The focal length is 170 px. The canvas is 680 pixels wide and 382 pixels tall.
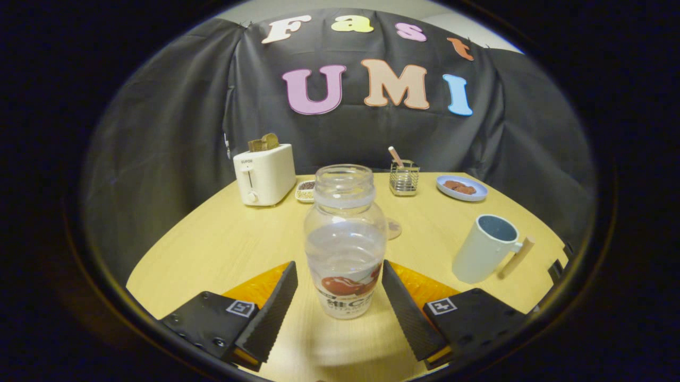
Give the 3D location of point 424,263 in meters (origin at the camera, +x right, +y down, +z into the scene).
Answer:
(0.130, 0.123, 0.244)

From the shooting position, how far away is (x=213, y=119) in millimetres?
547

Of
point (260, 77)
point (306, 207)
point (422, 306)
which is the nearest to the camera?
point (422, 306)

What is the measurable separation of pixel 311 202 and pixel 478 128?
99.8 cm

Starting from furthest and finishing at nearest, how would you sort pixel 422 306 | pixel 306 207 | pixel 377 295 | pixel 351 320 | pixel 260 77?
pixel 260 77 > pixel 306 207 > pixel 377 295 > pixel 351 320 > pixel 422 306

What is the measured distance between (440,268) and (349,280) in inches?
7.83

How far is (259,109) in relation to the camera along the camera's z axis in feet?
2.077

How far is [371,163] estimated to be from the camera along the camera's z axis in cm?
80.2

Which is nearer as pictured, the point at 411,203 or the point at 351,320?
the point at 351,320

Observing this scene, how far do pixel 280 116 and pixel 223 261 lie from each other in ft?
2.301

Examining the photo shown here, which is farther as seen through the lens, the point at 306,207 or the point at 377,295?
the point at 306,207

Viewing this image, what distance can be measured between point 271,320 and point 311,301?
0.458ft

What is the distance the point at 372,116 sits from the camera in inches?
27.65

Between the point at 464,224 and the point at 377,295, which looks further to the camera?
the point at 464,224

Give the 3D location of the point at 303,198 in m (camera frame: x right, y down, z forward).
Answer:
(-0.110, 0.001, 0.458)

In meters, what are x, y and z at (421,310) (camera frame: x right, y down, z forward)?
(0.043, 0.074, 0.071)

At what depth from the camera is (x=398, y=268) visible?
12.9 centimetres

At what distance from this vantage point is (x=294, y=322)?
15.3 cm

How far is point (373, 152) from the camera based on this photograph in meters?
0.779

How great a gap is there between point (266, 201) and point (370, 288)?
366mm

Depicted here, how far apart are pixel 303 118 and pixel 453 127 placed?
0.763 m

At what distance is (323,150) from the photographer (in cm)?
77.7

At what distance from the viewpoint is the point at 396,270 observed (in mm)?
126
